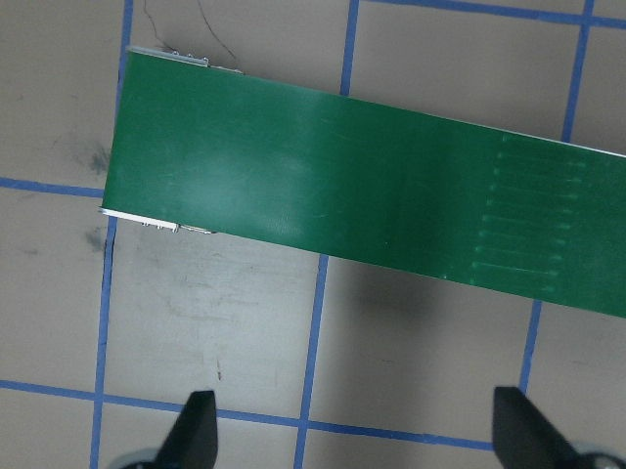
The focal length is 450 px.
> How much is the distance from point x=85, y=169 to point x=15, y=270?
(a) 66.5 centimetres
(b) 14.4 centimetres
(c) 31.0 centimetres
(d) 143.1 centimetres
(b)
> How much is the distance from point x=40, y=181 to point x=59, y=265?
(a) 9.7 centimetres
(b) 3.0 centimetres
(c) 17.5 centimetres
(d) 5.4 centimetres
(a)
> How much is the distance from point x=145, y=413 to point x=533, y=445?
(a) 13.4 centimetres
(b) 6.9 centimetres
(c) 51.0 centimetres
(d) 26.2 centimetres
(c)
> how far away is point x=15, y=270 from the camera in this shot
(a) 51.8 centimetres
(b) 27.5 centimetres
(a)
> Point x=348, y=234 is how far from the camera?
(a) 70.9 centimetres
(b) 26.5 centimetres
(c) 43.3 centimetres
(c)
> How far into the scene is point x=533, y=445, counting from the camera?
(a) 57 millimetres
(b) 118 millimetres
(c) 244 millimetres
(b)
